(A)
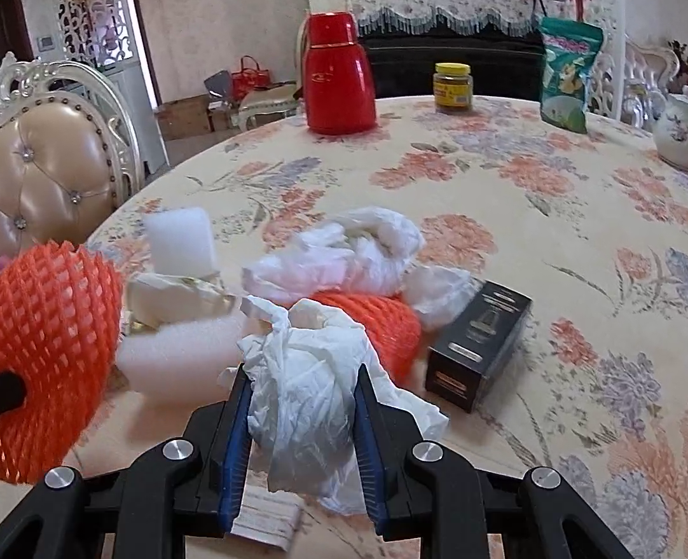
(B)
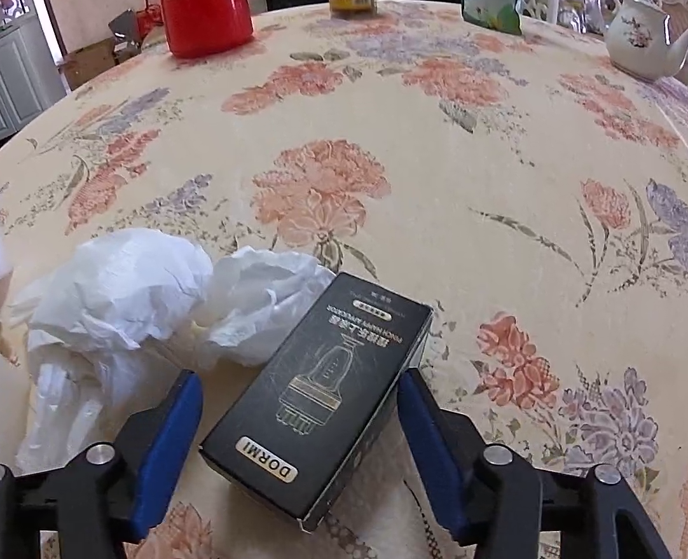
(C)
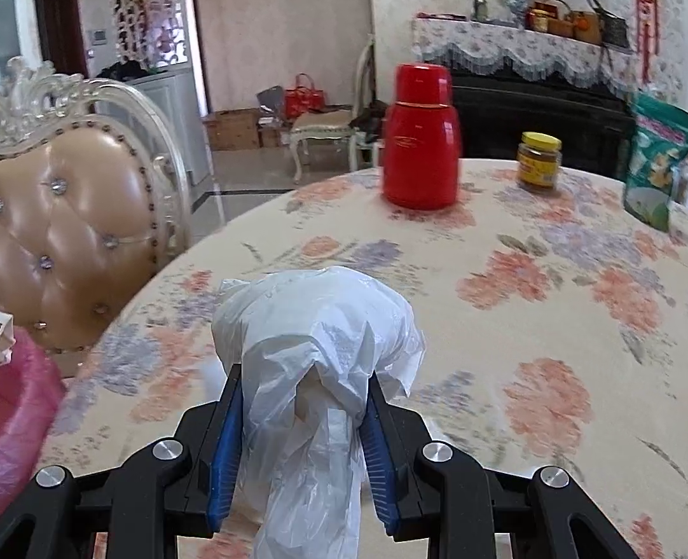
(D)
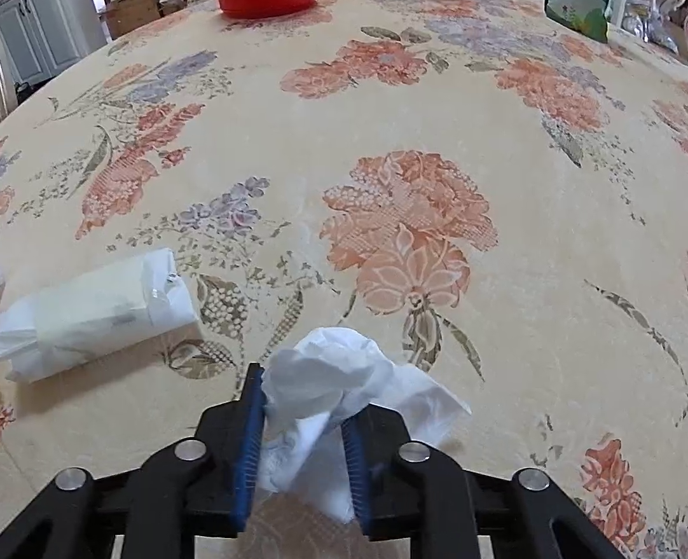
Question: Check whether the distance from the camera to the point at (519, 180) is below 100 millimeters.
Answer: no

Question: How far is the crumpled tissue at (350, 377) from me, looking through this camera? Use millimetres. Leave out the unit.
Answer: 106

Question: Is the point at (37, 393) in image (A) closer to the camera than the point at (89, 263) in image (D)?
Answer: yes

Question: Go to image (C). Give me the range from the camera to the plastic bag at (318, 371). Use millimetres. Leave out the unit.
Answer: 95

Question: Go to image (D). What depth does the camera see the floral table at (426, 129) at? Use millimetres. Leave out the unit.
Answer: 247

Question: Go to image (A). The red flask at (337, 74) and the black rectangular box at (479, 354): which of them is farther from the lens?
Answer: red flask

